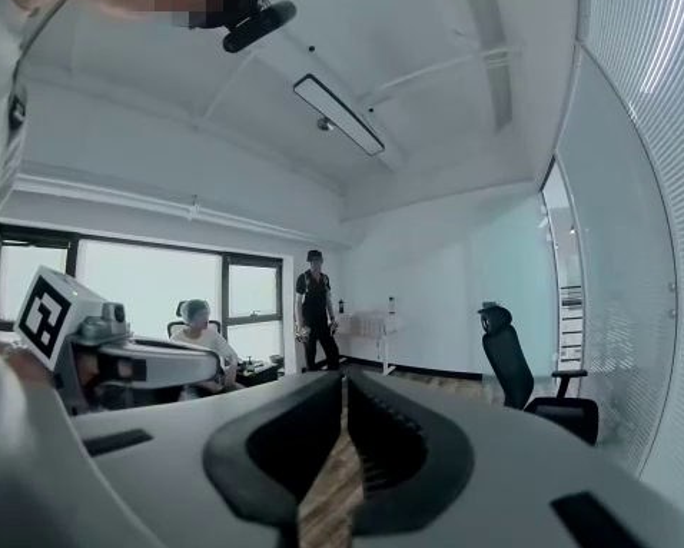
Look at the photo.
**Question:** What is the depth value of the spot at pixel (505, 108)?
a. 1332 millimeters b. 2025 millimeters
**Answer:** b

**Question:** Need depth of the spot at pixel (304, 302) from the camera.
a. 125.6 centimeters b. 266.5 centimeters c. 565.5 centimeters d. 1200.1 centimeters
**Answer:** b

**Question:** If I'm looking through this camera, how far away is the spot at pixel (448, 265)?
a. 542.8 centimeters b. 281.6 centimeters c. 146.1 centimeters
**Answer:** b

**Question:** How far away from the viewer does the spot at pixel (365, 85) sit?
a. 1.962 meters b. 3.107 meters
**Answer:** a

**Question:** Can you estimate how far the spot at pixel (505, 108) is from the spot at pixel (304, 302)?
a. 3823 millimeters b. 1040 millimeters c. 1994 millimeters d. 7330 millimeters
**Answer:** a

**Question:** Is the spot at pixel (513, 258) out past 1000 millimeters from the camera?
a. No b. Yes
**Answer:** b

